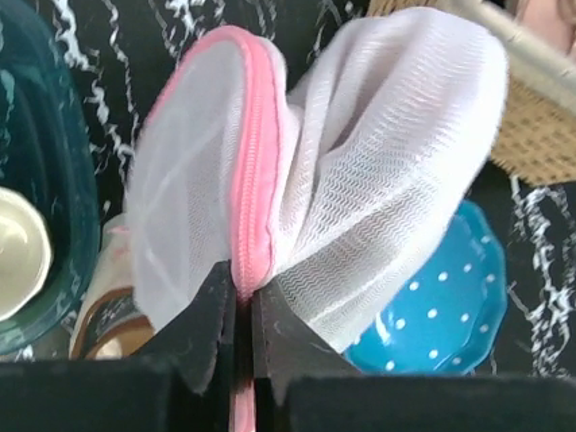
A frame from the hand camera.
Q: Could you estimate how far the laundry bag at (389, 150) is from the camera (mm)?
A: Approx. 138 millimetres.
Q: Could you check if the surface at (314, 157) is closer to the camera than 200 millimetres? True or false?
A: True.
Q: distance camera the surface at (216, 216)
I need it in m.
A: Approx. 0.137 metres.
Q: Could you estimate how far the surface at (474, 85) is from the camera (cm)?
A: Approx. 14.2 centimetres.
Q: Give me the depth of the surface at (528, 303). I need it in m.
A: Approx. 0.565 metres.
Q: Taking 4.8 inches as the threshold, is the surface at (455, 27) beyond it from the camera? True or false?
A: True.
